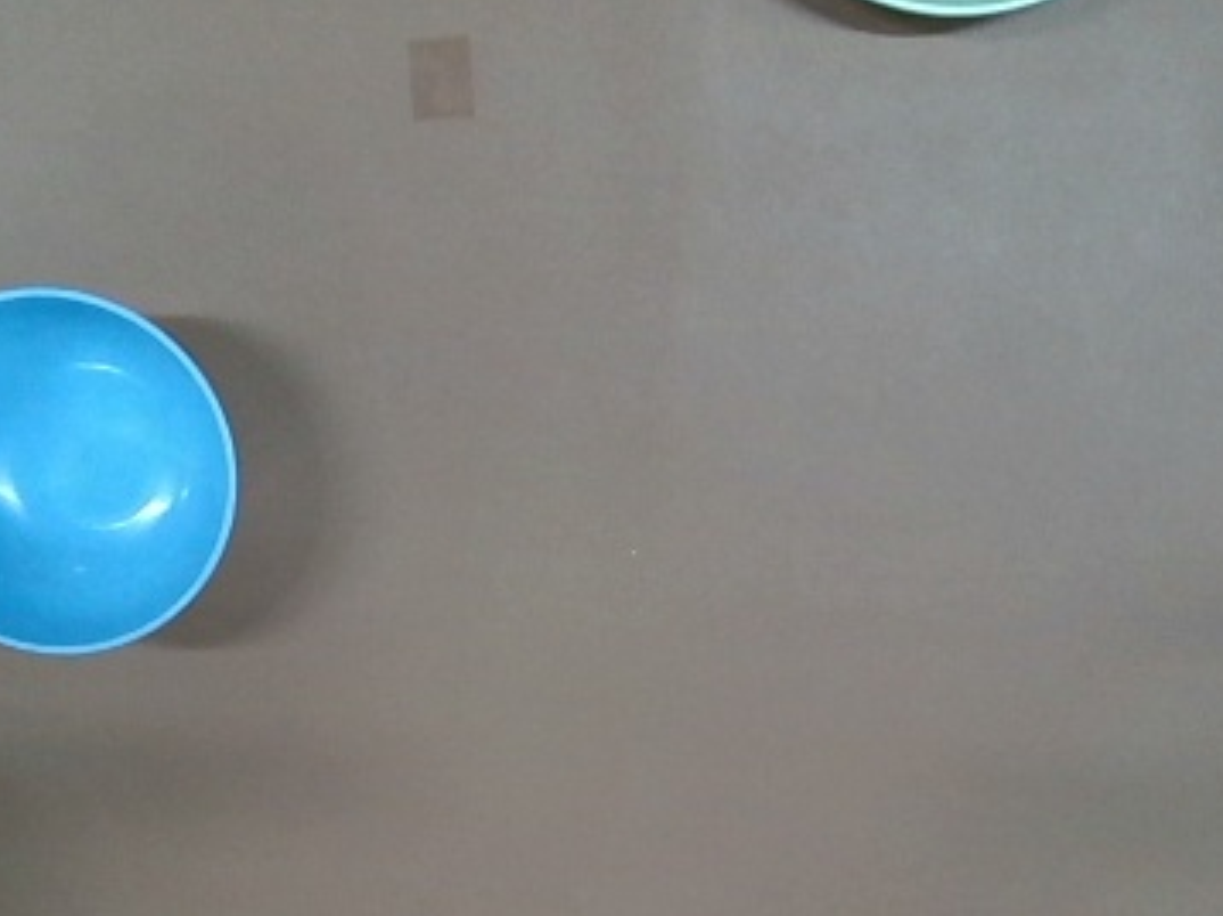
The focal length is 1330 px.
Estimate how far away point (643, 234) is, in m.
0.523
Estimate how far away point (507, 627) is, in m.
0.554
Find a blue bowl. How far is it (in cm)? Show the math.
Location: (52, 473)
Endpoints: (51, 288), (51, 651)
Apparent size = 651 - 288 = 363 px
Actual size ~ 13.4 cm
Depth = focal length * actual size / apparent size = 1330 * 13.4 / 363 = 49.1 cm
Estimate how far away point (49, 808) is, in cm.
56.6
